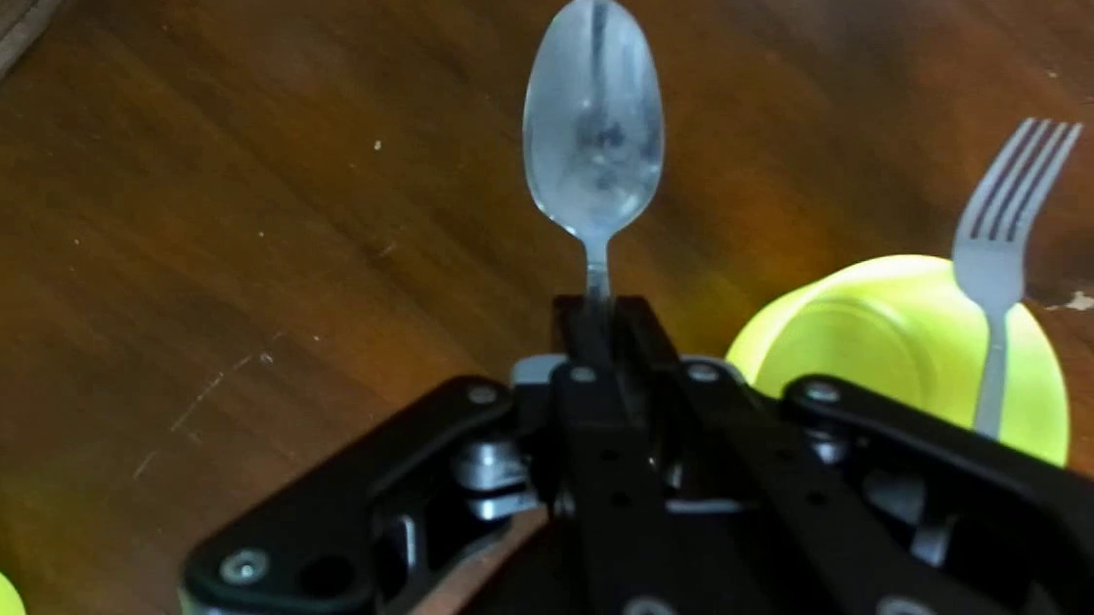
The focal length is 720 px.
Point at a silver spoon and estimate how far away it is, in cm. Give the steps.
Location: (593, 115)
Opposite edges: (522, 148), (663, 148)
Apparent size = 663 - 522 = 141 px
Physical size ≈ 3.3 cm
Distance from the camera = focal length * physical size / apparent size = 720 * 3.3 / 141 = 16.9 cm
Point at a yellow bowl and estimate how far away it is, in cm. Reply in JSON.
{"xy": [898, 278], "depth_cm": 25.4}
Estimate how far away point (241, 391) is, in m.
0.264
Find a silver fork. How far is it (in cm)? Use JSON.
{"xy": [991, 273], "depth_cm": 24.4}
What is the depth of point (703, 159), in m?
0.282
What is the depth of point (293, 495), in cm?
9.6
